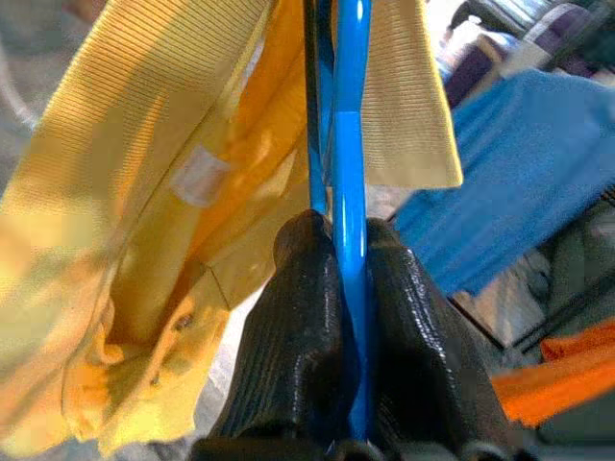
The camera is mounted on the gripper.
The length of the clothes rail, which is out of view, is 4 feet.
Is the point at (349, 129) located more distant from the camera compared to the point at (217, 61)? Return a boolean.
false
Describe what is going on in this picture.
A dark gripper is at a shiny blue piece in front of a hanging yellow garment, with other colourful fabrics blurred in the background.
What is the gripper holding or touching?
A shiny blue hanger-like piece
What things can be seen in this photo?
There is a yellow garment, a shiny blue hanger-like object, dark gripper fingers, a blue cloth and an orange cloth.
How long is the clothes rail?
The clothes rail is 4 feet long.
